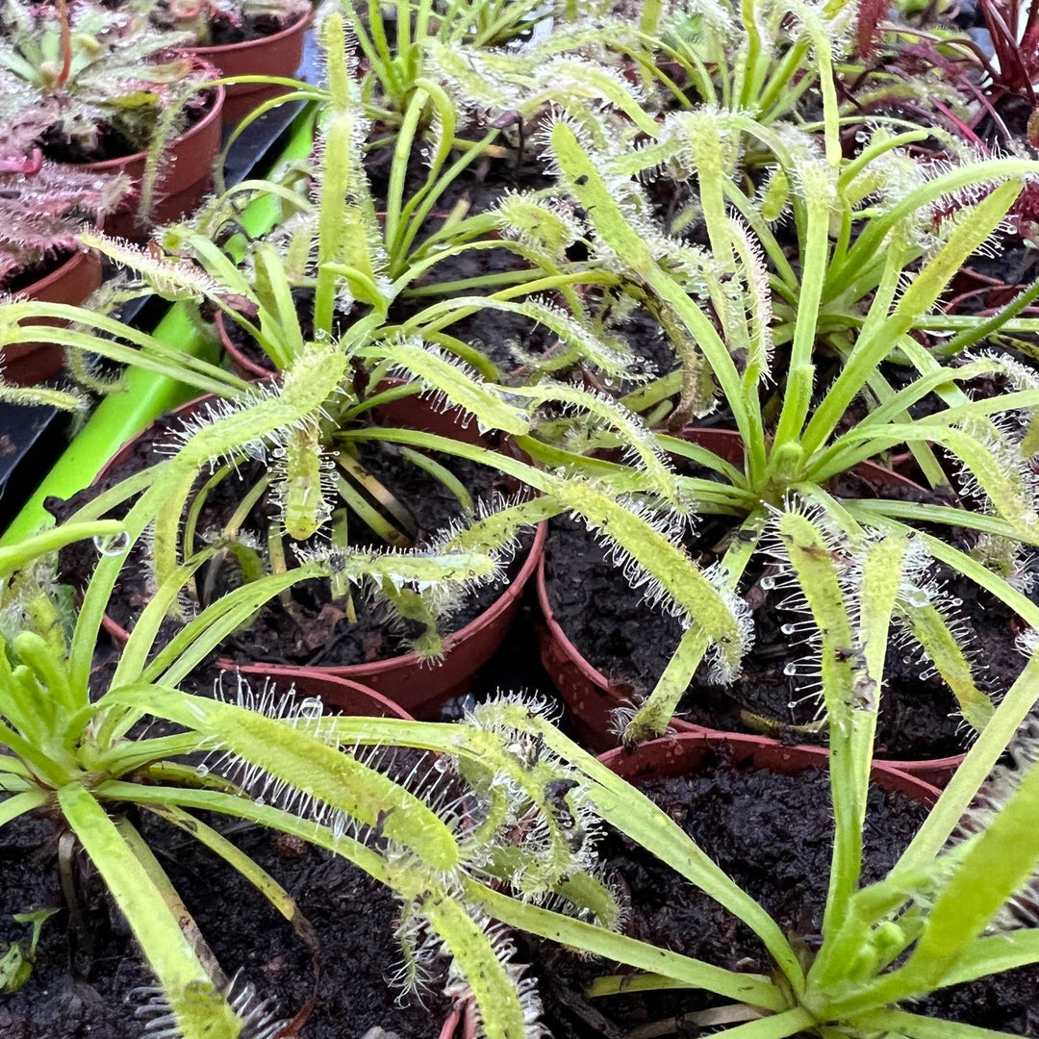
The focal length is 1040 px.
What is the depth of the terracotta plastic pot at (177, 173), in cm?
40.9
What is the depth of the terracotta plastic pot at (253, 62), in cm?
49.7
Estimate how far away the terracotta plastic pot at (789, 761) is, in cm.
22.1
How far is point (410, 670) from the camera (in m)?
0.262
